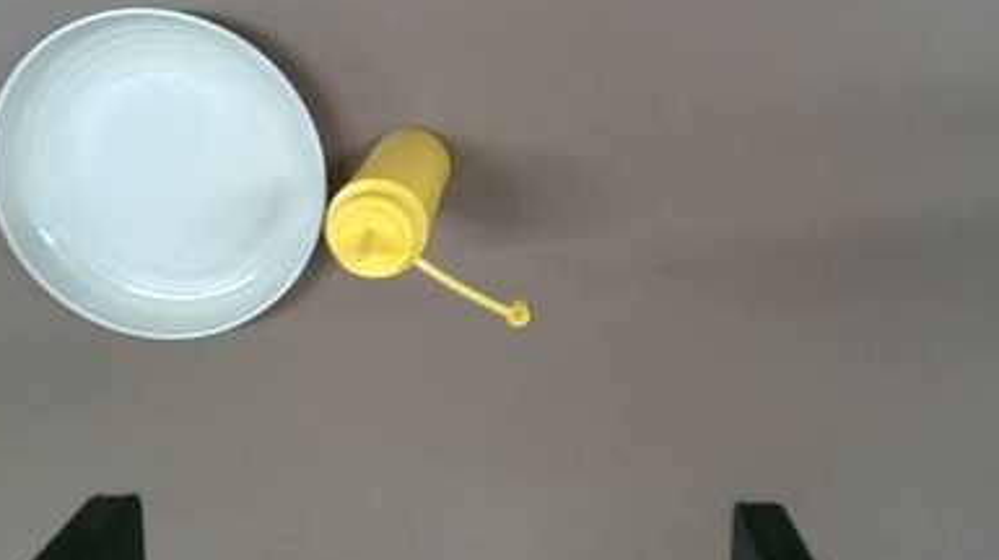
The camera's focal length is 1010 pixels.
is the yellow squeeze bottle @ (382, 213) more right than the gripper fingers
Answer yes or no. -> No
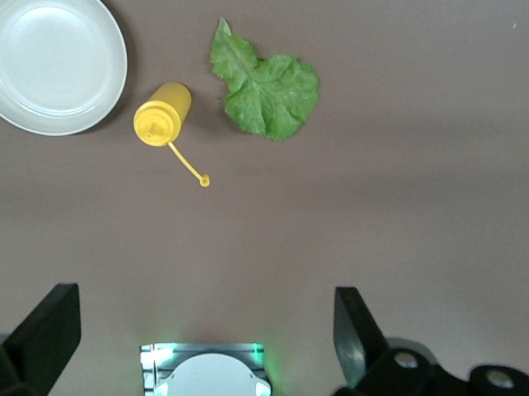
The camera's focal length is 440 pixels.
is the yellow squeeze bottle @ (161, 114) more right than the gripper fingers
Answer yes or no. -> No
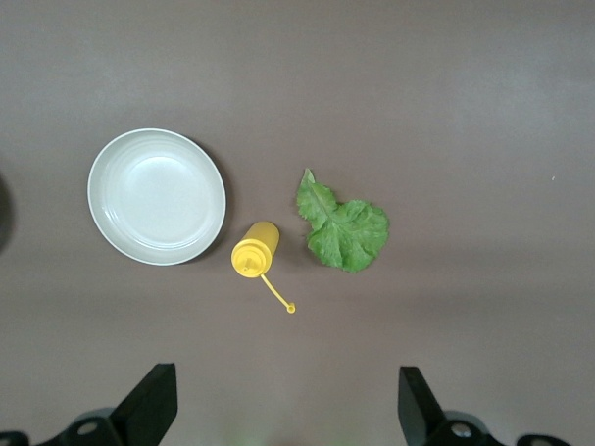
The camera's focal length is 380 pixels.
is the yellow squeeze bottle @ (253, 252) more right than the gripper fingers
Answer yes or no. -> No
